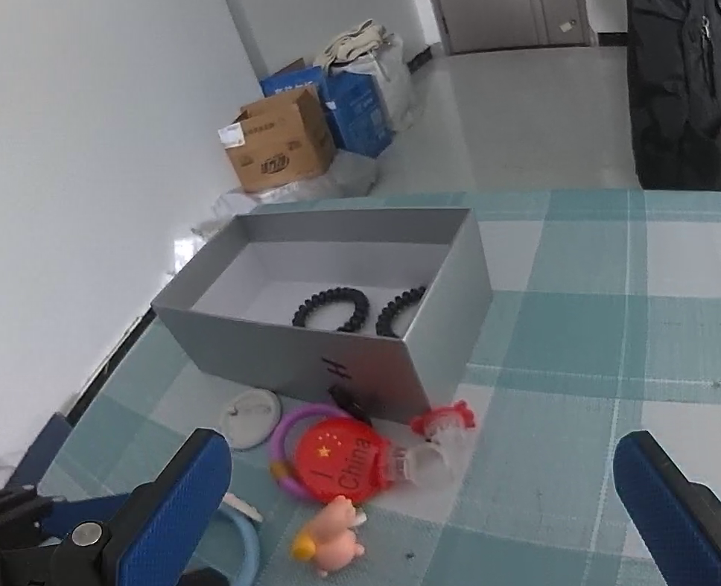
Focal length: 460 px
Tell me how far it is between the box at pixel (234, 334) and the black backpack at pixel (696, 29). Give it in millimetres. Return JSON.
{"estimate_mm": 452}
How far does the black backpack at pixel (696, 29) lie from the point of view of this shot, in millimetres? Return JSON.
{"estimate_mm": 282}
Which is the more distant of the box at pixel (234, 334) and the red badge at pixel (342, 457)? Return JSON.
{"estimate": "box"}
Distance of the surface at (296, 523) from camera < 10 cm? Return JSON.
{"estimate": false}
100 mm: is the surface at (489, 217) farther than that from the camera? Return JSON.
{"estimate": true}
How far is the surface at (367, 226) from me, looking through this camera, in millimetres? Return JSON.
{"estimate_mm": 274}
